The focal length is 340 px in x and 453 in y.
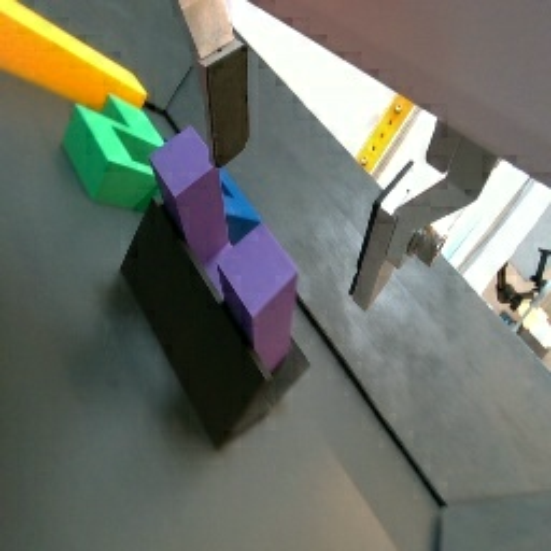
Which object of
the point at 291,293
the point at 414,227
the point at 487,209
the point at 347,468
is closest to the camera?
the point at 414,227

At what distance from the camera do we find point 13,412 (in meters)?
0.138

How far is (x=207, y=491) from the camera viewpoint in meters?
0.176

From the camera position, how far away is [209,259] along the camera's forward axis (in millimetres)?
244

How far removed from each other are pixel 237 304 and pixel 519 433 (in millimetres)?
382

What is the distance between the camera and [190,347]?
20.7cm

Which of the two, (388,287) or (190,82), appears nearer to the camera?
(388,287)

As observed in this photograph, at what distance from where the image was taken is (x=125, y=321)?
0.212 meters

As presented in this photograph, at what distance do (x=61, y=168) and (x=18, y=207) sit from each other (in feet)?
0.214

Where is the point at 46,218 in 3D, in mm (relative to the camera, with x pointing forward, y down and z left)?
(220, -29, 146)

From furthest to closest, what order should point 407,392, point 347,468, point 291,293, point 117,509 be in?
point 407,392, point 347,468, point 291,293, point 117,509

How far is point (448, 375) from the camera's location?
1.305 feet

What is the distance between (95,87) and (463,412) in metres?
0.491

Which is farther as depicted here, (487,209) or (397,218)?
(487,209)

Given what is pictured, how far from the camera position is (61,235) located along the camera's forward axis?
0.219m

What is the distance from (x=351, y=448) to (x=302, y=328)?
0.395 ft

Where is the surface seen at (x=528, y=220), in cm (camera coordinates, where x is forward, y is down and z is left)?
(47.7, -6.2, -37.1)

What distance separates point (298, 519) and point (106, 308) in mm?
153

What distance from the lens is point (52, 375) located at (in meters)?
0.158

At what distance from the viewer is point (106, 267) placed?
0.753 ft

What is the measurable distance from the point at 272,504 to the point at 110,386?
0.349 feet

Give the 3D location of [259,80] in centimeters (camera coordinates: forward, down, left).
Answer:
(57.6, -25.4, 1.6)

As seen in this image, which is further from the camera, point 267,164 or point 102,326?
point 267,164
